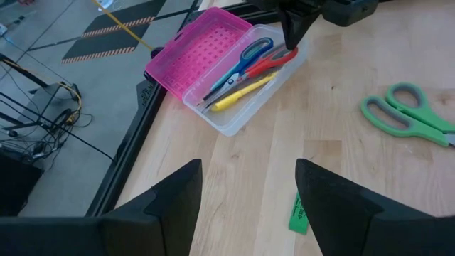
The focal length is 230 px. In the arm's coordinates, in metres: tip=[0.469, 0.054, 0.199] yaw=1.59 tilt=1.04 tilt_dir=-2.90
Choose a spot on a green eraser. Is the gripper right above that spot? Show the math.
Green eraser: at (299, 220)
Going straight down, the gripper lands at: (301, 247)
Gap right in the image ~ 0.004 m
Gap up in the image ~ 0.027 m
Image right, in the arm's axes = (cos(yaw), sin(yaw)) = (cos(1.59), sin(1.59)) = (-0.019, 1.000)
Image up, in the arm's axes = (-sin(yaw), cos(yaw)) = (-1.000, -0.019)
Move = gap right * image right + gap up * image up = 0.004 * (-0.019, 1.000) + 0.027 * (-1.000, -0.019) = (-0.027, 0.003) m
New position = tip + move = (0.469, 0.054) + (-0.027, 0.003) = (0.442, 0.057) m
Distance to move = sqrt((-0.027)**2 + 0.003**2) = 0.027 m
Lined up (within 0.02 m)? 0.027 >= 0.02, so no
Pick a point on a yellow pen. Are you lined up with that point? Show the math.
Yellow pen: at (225, 103)
Going straight down, the gripper lands at: (301, 247)
Gap right in the image ~ -0.088 m
Gap up in the image ~ 0.231 m
Image right, in the arm's axes = (cos(yaw), sin(yaw)) = (cos(1.59), sin(1.59)) = (-0.019, 1.000)
Image up, in the arm's axes = (-sin(yaw), cos(yaw)) = (-1.000, -0.019)
Move = gap right * image right + gap up * image up = -0.088 * (-0.019, 1.000) + 0.231 * (-1.000, -0.019) = (-0.229, -0.092) m
New position = tip + move = (0.469, 0.054) + (-0.229, -0.092) = (0.240, -0.038) m
Distance to move = sqrt((-0.229)**2 + (-0.092)**2) = 0.247 m
Lined up (within 0.02 m)? 0.247 >= 0.02, so no
